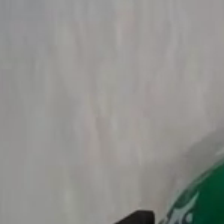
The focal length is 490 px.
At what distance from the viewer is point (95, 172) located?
0.206m

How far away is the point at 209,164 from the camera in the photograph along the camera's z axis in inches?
7.59

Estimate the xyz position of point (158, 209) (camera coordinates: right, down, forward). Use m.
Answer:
(0.019, 0.040, 0.198)

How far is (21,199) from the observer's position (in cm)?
21.3

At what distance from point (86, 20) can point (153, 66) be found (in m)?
0.033

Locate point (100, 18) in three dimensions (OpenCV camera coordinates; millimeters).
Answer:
(-4, -37, 208)

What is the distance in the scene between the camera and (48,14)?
0.701 ft

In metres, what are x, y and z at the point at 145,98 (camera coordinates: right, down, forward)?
(0.014, -0.005, 0.202)

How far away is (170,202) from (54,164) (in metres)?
0.050

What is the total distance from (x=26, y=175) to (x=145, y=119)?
5.4cm

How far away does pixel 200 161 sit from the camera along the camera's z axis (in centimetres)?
19.4

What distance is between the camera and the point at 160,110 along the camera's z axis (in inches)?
7.86

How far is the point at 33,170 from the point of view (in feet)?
0.697

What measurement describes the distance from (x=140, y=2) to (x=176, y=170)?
69 mm

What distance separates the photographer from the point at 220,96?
0.193m

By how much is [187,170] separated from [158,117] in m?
0.024

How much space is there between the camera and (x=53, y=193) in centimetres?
21.0

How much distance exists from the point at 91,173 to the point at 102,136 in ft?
0.053
